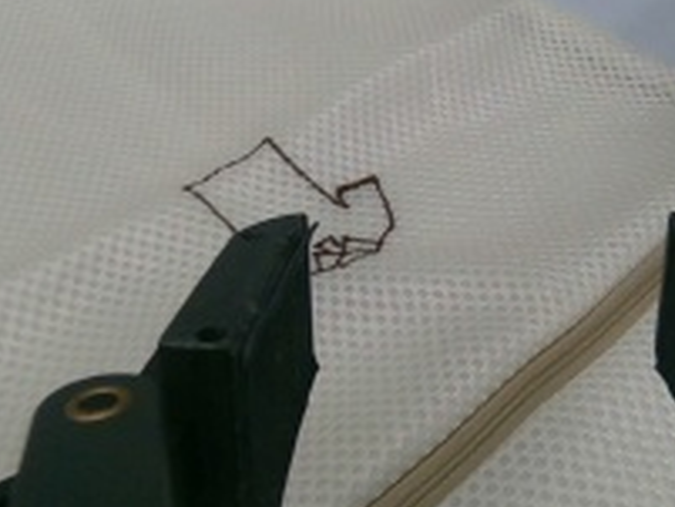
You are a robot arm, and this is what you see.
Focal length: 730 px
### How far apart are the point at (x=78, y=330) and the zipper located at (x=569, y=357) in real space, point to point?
roughly 5.1 inches

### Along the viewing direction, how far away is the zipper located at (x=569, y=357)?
roughly 7.3 inches

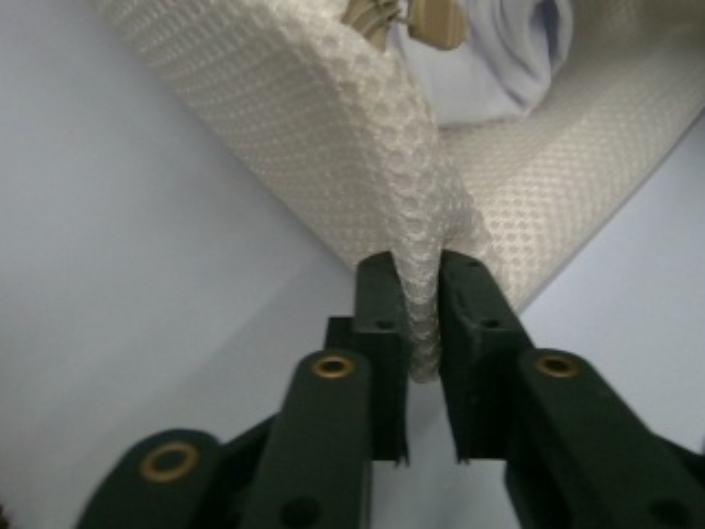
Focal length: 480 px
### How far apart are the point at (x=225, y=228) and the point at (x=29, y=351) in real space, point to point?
roughly 2.2 inches

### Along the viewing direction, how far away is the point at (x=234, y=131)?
roughly 4.3 inches

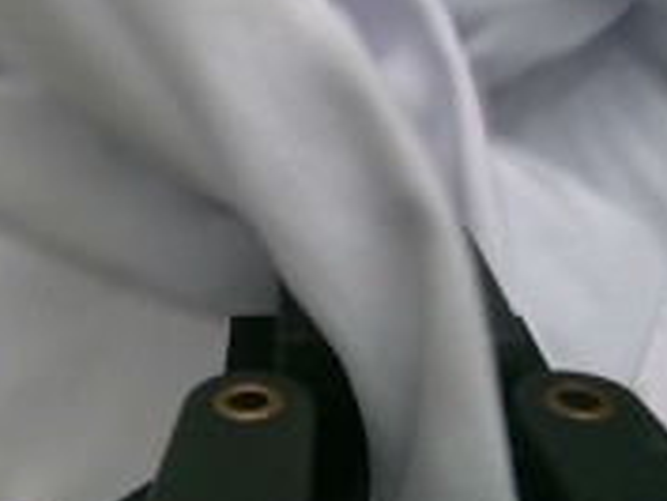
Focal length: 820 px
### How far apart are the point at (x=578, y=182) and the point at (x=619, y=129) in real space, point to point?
roughly 0.8 inches

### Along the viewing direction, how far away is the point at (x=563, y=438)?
roughly 2.7 inches

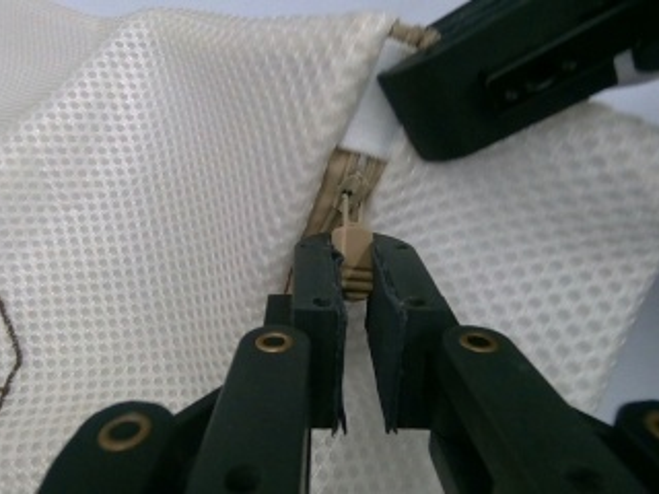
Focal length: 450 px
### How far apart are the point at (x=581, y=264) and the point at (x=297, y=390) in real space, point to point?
roughly 3.7 inches

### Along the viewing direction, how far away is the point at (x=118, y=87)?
roughly 6.9 inches

